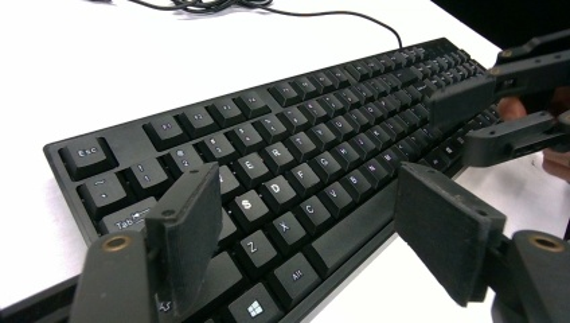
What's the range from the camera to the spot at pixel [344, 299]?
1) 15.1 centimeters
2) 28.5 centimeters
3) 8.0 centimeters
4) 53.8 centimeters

1

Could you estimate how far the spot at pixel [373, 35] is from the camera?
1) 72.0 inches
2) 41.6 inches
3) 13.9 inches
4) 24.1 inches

3

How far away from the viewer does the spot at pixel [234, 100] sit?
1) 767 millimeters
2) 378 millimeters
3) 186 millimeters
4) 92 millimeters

3

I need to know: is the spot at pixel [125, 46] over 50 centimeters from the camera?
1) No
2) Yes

1

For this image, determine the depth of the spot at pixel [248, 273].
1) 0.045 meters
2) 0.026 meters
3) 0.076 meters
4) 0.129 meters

4

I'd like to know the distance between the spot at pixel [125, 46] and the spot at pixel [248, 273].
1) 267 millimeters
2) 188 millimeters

2

